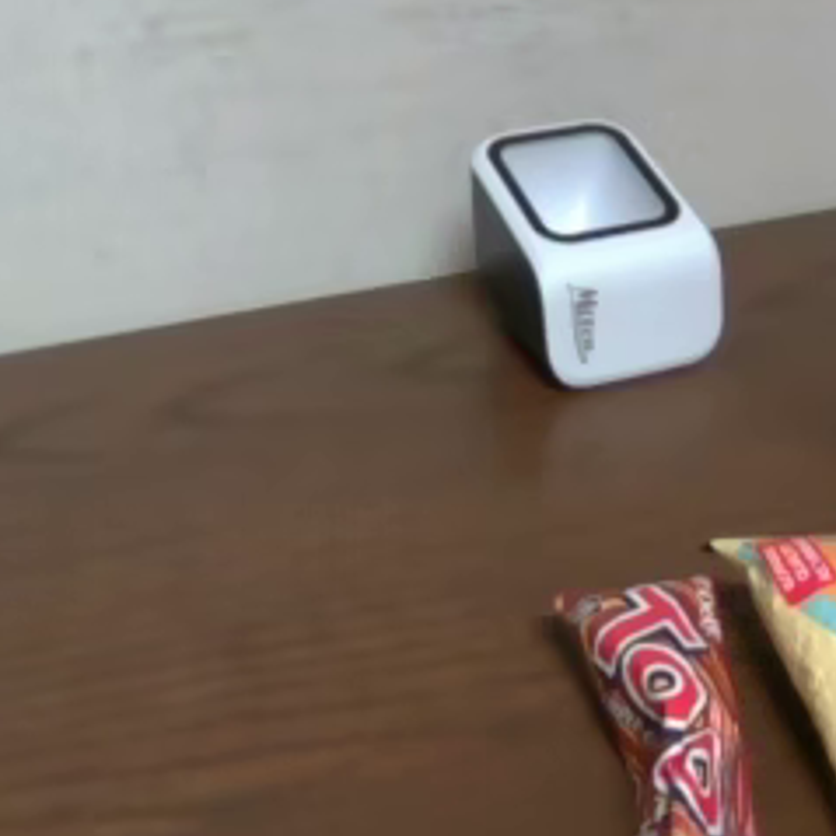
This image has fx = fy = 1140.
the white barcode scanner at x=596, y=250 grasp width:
0.107 meters.
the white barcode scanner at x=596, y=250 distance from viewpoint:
0.501 meters.
